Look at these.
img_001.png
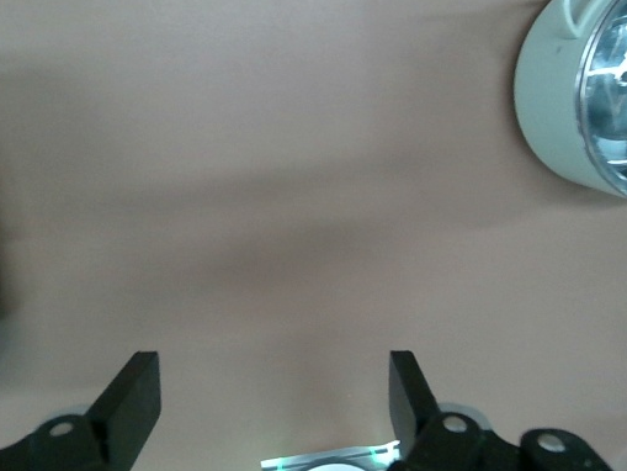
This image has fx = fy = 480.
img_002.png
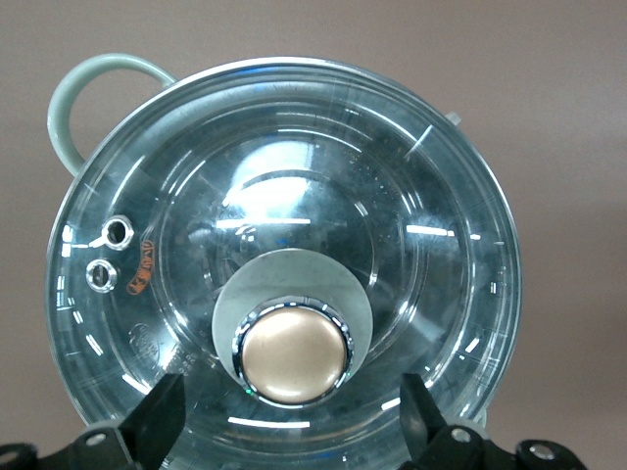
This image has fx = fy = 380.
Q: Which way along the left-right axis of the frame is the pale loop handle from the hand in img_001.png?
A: right
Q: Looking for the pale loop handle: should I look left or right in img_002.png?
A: left
